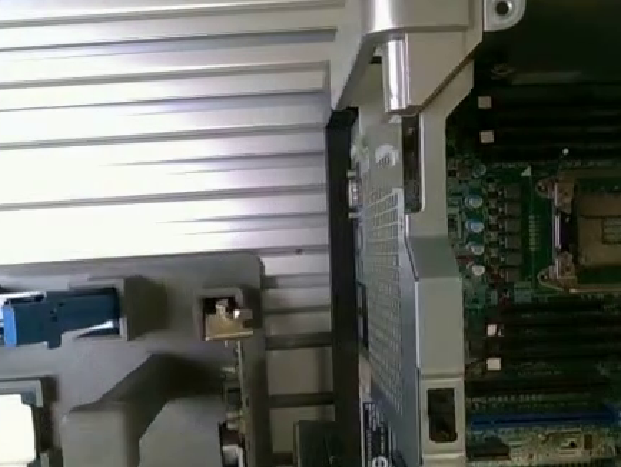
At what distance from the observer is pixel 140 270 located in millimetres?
358

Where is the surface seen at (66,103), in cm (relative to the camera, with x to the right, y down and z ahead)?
(-15.8, -8.4, 36.1)

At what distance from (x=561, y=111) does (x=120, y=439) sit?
0.32m

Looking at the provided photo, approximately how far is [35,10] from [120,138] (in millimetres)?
98

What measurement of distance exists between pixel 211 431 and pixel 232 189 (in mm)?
157

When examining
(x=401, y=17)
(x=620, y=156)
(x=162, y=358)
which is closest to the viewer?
(x=401, y=17)

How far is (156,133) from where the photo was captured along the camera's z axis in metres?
0.36

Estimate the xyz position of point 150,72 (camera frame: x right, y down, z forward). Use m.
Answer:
(-0.103, -0.103, 0.365)

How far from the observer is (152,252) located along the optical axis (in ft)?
1.19

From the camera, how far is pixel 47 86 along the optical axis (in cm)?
36.0

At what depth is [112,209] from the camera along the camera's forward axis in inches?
14.20

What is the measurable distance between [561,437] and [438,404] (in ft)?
0.68

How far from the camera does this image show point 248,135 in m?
0.37

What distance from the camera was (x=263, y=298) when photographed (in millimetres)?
367

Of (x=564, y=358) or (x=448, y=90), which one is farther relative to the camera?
(x=564, y=358)

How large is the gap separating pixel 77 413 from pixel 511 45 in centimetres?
27.6

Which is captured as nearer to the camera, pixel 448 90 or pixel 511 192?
pixel 448 90

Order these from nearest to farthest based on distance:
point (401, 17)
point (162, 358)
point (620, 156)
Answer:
point (401, 17)
point (162, 358)
point (620, 156)

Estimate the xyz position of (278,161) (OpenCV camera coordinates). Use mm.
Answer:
(-21, -46, 369)

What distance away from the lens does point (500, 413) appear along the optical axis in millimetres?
358

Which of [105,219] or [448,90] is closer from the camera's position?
[448,90]

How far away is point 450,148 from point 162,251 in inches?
7.64

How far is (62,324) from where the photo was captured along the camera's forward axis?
23.8 centimetres
